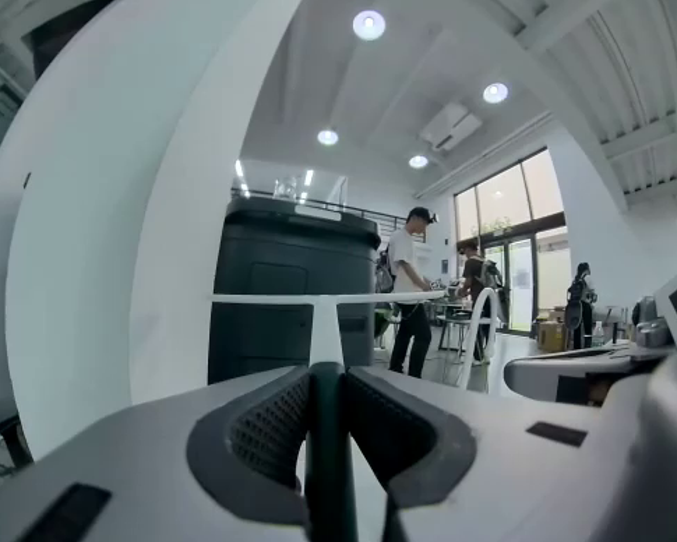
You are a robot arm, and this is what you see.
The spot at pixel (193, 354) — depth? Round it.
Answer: Approximately 1 ft.
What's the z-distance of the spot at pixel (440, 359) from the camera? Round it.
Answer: Approximately 8 ft.
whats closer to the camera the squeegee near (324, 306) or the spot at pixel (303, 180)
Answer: The squeegee near (324, 306).
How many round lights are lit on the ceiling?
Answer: There are four round lights on the ceiling.
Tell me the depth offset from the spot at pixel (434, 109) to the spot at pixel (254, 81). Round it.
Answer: Approximately -11 ft.
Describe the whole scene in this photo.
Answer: A gripper in the foreground holds a dark handle with a white T-shaped top, in front of a large dark lidded container. Behind it is a bright, white-walled room with a high ceiling, where people stand near tables. Tall dark-framed windows and glass doors let in light on the right.
